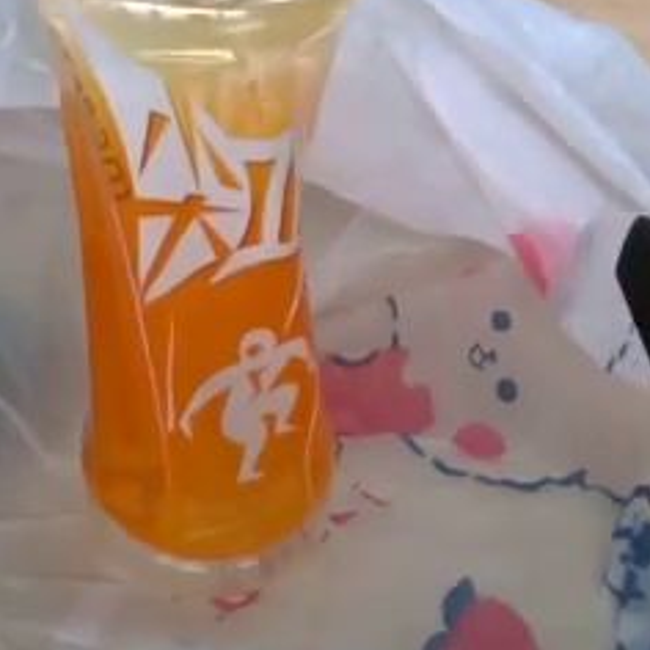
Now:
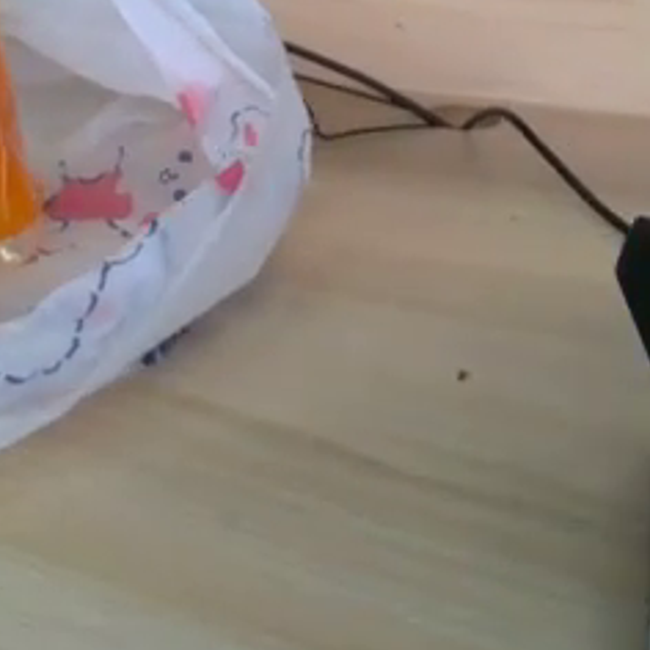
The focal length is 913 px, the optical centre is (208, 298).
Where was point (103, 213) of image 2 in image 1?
[391, 424]
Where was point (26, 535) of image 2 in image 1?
out of view
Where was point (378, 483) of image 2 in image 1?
out of view
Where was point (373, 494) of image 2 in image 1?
out of view
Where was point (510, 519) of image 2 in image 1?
out of view
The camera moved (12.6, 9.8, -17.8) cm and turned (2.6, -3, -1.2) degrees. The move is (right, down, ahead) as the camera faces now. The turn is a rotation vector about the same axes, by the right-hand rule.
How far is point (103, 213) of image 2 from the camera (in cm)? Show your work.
In image 1: (391, 424)
Lens distortion: small
Corrected for the turn = (391, 424) rotated by (-2.6, 3, 1.2) degrees = (440, 473)
Disparity in x = 440 − 103 = 337 px
Pixels from centre = 440 − 208 = 232 px
Depth = (focal length × move right − pixels from centre × move ahead) / disparity = (913 × 12.6 − 232 × (-17.8)) / 337 = (11503.8 − (-4129.6)) / 337 = 15633.4 / 337 = 46.4 cm
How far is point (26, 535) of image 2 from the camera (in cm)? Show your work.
In image 1: out of view, so can't triangulate
Estimated depth ≈ 28.0 cm
